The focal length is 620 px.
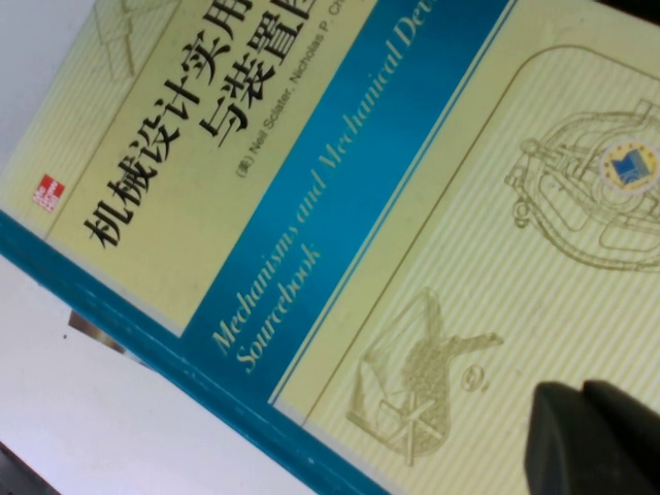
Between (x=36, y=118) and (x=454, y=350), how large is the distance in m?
0.207

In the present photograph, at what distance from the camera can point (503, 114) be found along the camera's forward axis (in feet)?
0.713

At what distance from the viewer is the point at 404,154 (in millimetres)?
226

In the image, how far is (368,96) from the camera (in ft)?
0.763

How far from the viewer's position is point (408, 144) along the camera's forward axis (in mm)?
226

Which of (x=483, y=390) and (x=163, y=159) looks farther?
(x=163, y=159)

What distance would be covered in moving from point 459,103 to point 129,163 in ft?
0.443

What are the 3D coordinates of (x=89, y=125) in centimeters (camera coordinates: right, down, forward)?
(-10.2, -5.8, 26.9)

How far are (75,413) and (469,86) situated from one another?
294 mm

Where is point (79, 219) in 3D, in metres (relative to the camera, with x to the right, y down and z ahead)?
(-0.104, -0.018, 0.264)

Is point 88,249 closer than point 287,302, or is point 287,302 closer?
point 287,302

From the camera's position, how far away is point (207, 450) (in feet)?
1.131

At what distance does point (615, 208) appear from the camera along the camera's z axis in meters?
0.203

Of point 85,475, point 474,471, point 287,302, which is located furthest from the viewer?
point 85,475

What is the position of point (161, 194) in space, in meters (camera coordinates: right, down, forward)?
(-0.067, -0.027, 0.253)

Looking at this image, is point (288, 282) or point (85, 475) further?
point (85, 475)

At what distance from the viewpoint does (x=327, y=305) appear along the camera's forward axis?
226 millimetres

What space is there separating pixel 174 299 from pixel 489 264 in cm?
12.0

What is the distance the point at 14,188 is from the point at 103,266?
0.061 m

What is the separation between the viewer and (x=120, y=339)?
0.826 feet

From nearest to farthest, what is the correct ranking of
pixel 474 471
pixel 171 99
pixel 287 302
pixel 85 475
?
pixel 474 471 < pixel 287 302 < pixel 171 99 < pixel 85 475

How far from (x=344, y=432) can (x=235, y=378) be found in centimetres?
4.6

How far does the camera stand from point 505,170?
215mm
